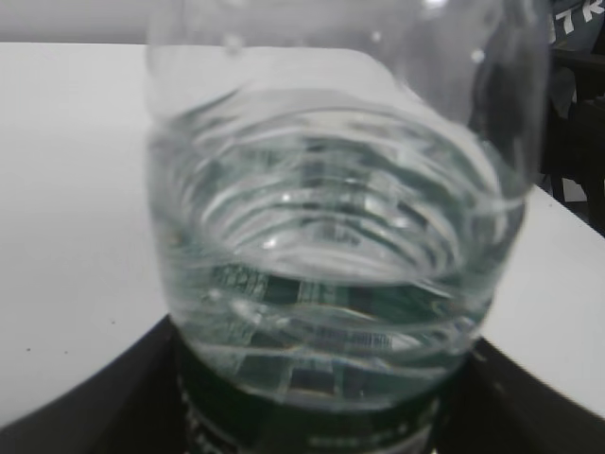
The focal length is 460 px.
- Depth of point column 19, row 324 from the viewer? Reply in plain English.
- Roughly 0.17 m.
- I want to know how far point column 78, row 90 is from point column 4, row 38. Reply in plain English.
- My estimate is 0.21 m.
- Given 0.1 m, is point column 534, row 394 nearer the camera than that? Reply YES or NO.
- YES.
- camera to point column 78, row 90 longer than camera to point column 4, row 38? Reply YES or NO.
- NO.
- Verify: point column 23, row 305 has smaller depth from the camera than point column 191, row 348. Reply YES or NO.
- NO.
- What's the depth of point column 12, row 260 in this frame? Reply in plain English.
- Maybe 0.19 m.
- how far apart point column 19, row 324 and point column 12, row 260
Reply in plain English.
- Roughly 0.04 m in a straight line.
